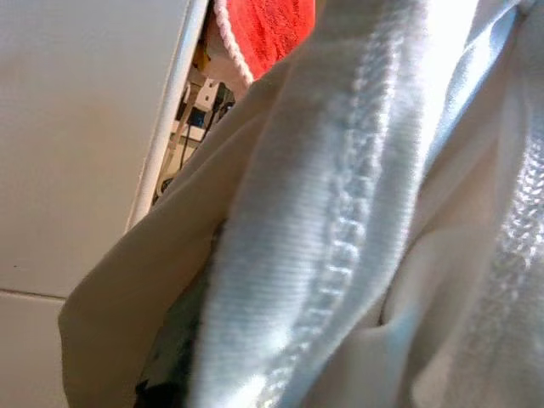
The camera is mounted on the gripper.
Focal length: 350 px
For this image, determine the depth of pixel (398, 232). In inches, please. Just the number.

2.5

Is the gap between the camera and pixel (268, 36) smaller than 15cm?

no

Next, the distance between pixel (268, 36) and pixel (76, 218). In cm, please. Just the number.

22.5

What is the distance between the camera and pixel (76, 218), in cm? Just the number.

24.4

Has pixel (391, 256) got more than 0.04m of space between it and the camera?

yes

